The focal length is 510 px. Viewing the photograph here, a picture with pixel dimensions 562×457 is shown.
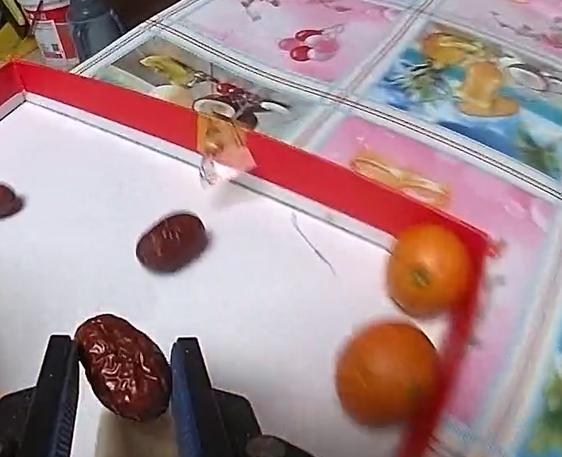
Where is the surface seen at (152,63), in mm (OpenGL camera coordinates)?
(-76, 102, -296)

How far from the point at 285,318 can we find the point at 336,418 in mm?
41

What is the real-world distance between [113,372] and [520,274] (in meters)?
0.175

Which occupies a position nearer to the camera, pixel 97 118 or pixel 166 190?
pixel 166 190

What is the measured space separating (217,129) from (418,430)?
13.7cm

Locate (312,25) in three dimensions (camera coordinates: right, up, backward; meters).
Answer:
(0.029, 0.142, -0.346)

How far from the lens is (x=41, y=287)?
0.183 meters

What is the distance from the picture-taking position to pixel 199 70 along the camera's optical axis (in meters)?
0.297

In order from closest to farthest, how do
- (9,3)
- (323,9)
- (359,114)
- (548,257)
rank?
(548,257) < (359,114) < (323,9) < (9,3)

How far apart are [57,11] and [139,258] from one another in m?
1.676

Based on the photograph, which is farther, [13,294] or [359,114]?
[359,114]

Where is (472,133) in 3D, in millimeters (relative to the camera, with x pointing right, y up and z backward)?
(109, 50, -267)

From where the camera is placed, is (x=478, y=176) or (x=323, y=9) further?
(x=323, y=9)

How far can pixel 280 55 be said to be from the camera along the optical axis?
0.317m

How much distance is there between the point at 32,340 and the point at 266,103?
0.589 ft

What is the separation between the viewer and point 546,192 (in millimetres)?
238

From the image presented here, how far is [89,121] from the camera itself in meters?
0.246

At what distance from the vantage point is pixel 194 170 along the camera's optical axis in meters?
0.230

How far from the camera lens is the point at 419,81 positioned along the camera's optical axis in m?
0.298

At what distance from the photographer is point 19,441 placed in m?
0.073

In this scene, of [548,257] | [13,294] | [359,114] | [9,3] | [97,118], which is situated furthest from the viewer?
[9,3]

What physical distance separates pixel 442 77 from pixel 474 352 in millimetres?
184

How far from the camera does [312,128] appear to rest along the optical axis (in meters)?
0.266
